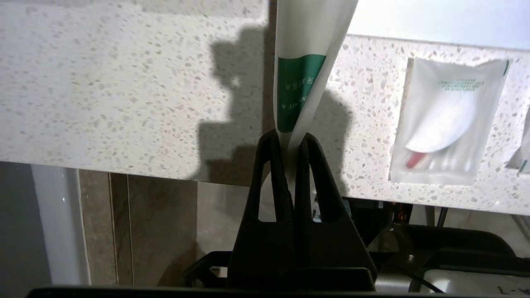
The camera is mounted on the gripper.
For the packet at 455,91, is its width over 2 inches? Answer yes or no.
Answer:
Yes
